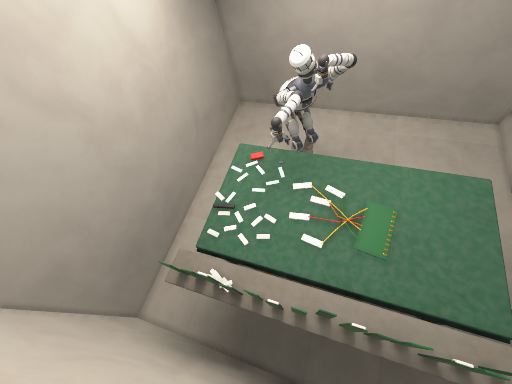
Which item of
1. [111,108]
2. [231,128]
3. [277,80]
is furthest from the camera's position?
[231,128]

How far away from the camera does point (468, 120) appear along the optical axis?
261.5 centimetres

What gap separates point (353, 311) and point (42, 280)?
1696 millimetres

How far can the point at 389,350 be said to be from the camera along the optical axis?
1.147 meters

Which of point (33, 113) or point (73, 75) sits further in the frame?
point (73, 75)

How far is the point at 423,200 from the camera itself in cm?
148.2

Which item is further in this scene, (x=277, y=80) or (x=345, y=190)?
(x=277, y=80)

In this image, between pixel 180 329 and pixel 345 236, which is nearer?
pixel 345 236

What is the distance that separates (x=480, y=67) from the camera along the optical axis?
215.5 cm

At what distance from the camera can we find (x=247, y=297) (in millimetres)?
1361

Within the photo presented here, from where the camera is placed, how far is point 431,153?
98.78 inches

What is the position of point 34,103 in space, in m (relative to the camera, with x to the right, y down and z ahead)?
(-1.051, -0.420, 1.135)

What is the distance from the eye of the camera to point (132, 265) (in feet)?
6.445

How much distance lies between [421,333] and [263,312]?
777mm

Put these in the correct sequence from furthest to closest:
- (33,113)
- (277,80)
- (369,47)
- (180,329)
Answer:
(277,80)
(369,47)
(180,329)
(33,113)

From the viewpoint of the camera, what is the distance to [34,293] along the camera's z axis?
4.250 feet

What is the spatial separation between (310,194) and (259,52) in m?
1.919

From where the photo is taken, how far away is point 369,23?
2122 millimetres

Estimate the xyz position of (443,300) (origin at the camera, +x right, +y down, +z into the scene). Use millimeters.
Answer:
(951, 550, 1213)

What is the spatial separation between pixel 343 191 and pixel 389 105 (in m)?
1.790

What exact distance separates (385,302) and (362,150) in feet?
5.972

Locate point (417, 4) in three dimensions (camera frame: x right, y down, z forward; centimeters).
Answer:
(129.3, -150.1, 191.4)

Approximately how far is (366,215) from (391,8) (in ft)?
5.898
